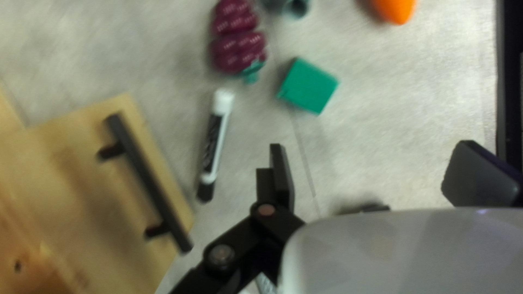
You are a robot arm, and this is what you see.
After mirroring the image left-to-right, would the drawer handle sit to the left or right of the purple segmented toy?
Answer: right
After a top-bottom mirror of this image, would the drawer handle sit in the right or left half?
Answer: left
